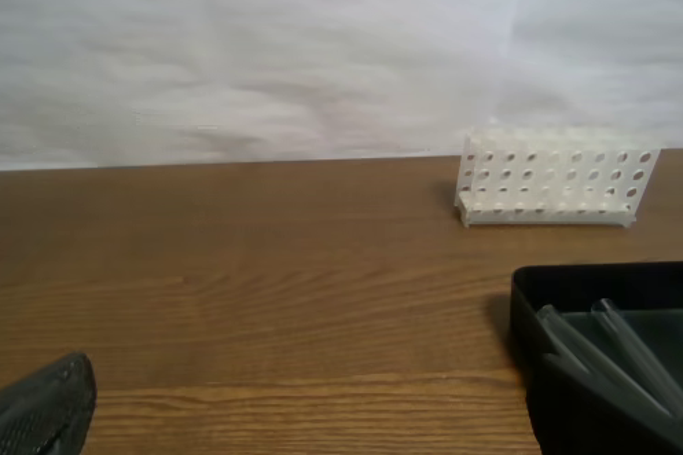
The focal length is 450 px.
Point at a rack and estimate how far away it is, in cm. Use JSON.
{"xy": [554, 179], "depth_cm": 46.1}
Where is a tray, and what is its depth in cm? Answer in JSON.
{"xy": [531, 311], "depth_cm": 31.2}
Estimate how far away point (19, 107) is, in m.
0.586
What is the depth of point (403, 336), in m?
0.347
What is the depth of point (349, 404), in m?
0.295
